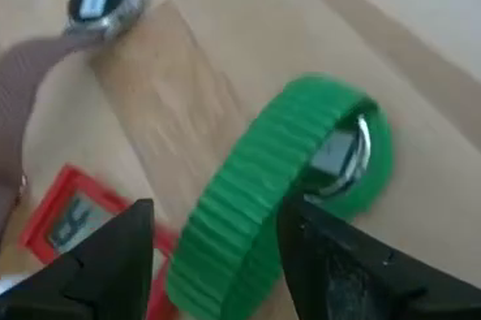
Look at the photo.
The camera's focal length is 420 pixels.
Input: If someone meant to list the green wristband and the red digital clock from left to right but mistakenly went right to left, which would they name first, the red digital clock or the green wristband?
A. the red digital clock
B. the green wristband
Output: B. the green wristband
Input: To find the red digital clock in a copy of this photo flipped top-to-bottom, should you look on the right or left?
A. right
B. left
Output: B. left
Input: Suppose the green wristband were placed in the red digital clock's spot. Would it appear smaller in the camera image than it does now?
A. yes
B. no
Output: A. yes
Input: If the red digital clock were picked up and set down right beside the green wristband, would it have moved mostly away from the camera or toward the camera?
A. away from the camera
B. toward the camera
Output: B. toward the camera
